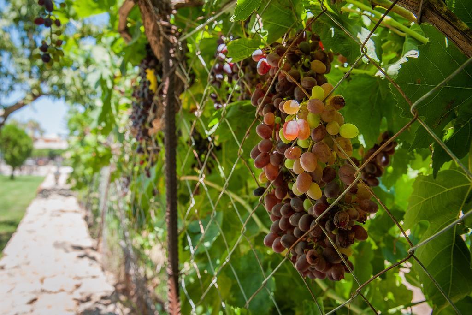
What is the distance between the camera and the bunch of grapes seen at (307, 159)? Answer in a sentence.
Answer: I'd estimate 20.1 inches.
